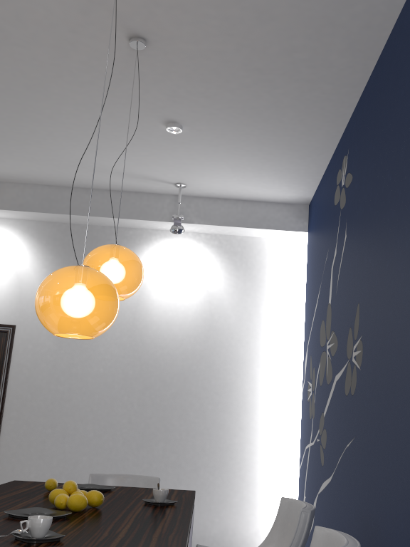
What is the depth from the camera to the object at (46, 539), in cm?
215.0
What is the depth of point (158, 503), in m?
3.229
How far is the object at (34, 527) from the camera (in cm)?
214.8
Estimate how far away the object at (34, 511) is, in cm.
262.5
